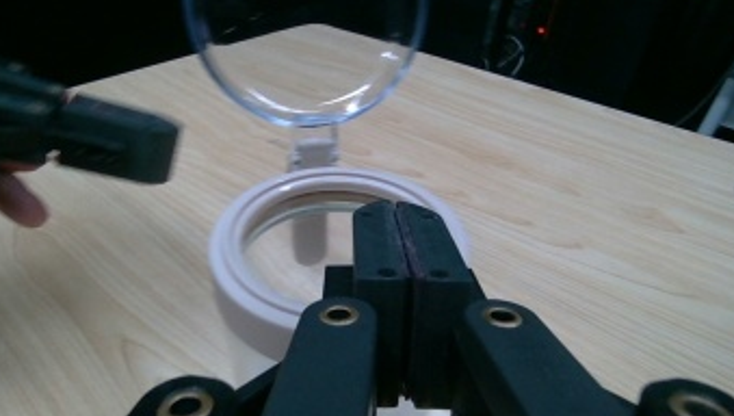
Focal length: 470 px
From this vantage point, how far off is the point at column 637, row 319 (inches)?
9.7 in
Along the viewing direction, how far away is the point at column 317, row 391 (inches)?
2.2 in
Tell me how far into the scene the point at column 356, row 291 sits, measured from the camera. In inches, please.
3.2 in
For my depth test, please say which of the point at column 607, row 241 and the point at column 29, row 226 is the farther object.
The point at column 607, row 241
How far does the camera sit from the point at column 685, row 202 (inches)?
13.3 in
